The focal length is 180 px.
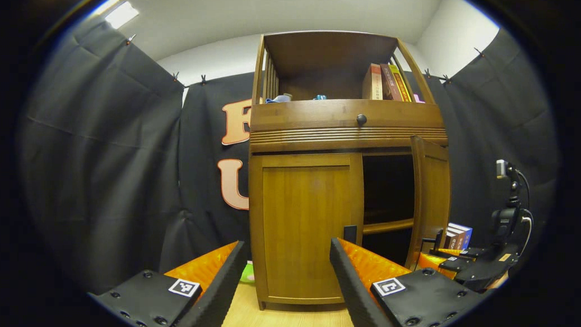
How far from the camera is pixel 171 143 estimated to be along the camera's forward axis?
91.7 centimetres

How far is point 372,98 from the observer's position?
58.4 cm

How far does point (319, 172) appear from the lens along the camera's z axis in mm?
423

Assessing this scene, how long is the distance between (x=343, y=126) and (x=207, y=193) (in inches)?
36.18

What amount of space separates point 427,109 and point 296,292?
720 mm

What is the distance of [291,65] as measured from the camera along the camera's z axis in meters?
0.796

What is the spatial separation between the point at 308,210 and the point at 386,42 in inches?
33.83

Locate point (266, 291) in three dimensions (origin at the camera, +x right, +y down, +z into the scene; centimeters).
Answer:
(-6.5, 41.9, 39.0)

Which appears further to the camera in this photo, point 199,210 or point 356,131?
point 199,210

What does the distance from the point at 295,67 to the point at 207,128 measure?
2.235 feet

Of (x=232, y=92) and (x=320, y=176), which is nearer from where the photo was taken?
(x=320, y=176)

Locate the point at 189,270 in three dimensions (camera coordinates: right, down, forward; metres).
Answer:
(-0.067, 0.082, 0.085)

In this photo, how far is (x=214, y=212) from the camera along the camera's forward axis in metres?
0.981

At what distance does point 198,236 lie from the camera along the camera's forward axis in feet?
2.971

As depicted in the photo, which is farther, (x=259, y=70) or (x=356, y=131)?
(x=259, y=70)

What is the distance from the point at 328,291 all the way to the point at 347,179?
36.4cm

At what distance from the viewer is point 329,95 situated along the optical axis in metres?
0.850

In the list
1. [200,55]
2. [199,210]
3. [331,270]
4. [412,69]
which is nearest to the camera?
[331,270]

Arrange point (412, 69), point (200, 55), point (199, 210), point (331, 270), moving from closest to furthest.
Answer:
1. point (331, 270)
2. point (412, 69)
3. point (199, 210)
4. point (200, 55)

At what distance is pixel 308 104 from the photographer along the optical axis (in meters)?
0.455

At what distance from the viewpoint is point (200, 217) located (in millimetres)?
948

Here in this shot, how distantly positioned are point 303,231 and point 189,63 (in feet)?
8.002

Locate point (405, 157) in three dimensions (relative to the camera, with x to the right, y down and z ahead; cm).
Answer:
(32.7, -1.6, 43.6)
